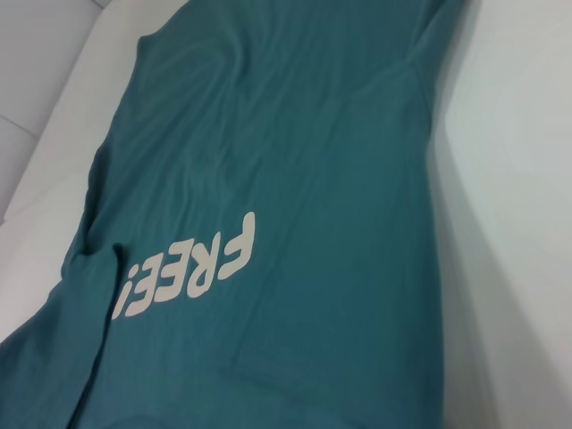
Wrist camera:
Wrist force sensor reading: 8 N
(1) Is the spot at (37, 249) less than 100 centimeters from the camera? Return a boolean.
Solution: true
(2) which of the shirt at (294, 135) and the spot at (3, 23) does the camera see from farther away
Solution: the spot at (3, 23)
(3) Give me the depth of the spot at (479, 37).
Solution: 32.0 centimeters
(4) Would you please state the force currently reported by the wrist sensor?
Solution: The wrist force sensor reports 8 N.
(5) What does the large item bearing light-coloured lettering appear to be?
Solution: A teal shirt
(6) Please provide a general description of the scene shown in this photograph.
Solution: A teal cloth item, apparently a shirt, is spread out on a pale, plain surface. Light-coloured lettering reading "FREE!" appears on it, turned around relative to the camera. A greyish area is visible in the upper left corner.
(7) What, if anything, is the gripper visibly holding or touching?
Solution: Nothing visible; no gripper is in view
